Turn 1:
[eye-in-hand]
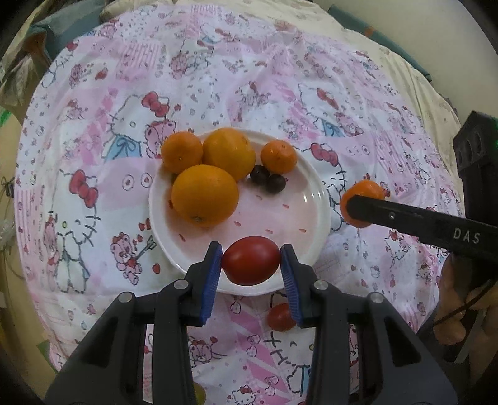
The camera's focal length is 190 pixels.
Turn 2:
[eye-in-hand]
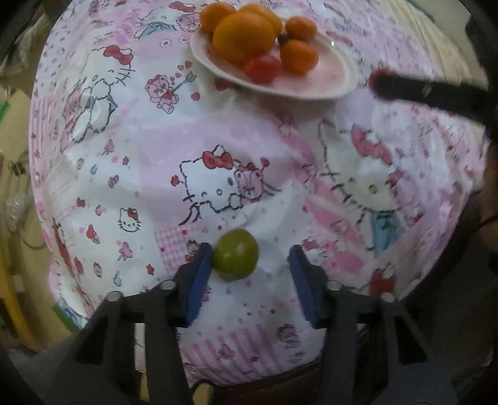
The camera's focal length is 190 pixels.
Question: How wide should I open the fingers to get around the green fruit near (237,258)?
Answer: ~29 millimeters

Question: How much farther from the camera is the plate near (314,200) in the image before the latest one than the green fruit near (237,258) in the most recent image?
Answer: 114 millimeters

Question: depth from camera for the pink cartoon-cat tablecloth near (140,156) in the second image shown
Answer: ~125 millimeters

